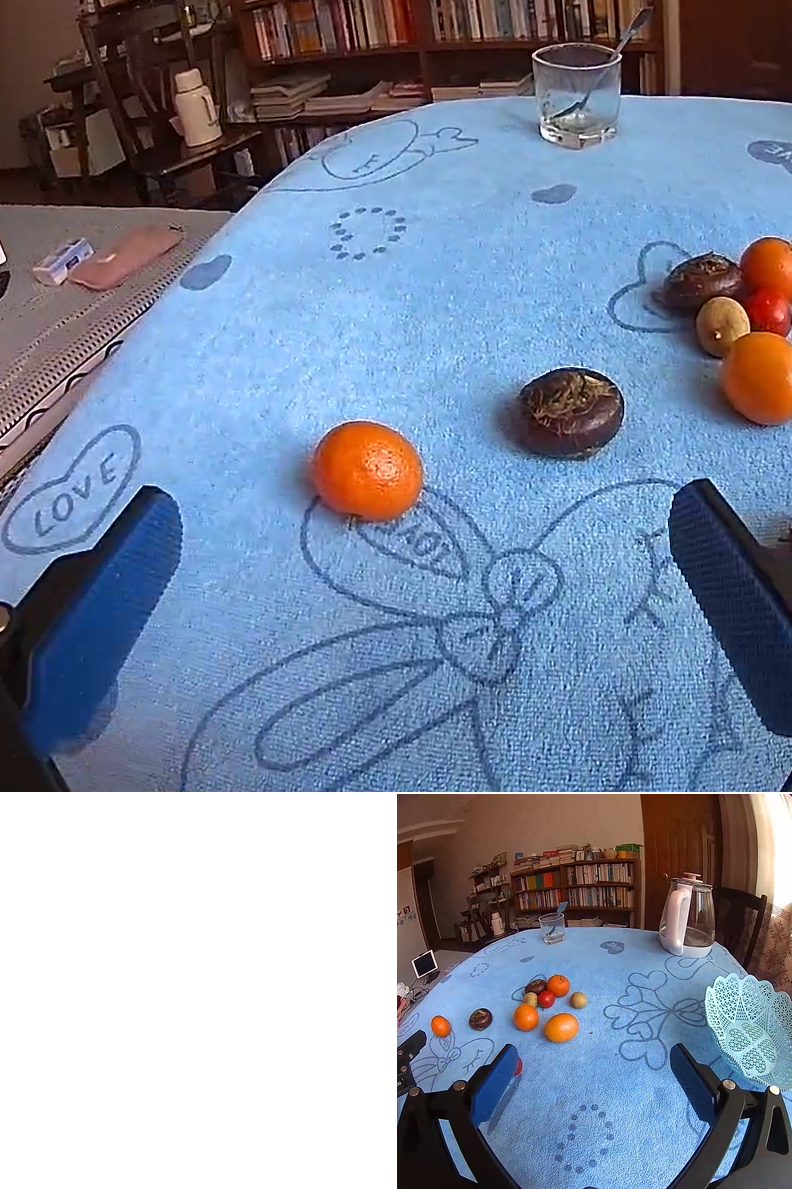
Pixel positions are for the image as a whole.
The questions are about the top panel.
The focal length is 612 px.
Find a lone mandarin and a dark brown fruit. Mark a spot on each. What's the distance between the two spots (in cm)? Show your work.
Lone mandarin: pixel (367, 469), depth ≈ 20.3 cm
Dark brown fruit: pixel (571, 412), depth ≈ 22.5 cm
Gap in the image plane ≈ 7.6 cm
Depth gap = 22.5 - 20.3 = 2.2 cm
Distance = sqrt(gap in the image plane^2 + depth gap^2) = sqrt(7.6^2 + 2.2^2) = 7.9 cm
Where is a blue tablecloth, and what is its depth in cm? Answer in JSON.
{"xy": [431, 733], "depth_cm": 14.7}
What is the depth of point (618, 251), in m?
0.34
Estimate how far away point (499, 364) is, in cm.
28.2
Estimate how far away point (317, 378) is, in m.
0.29
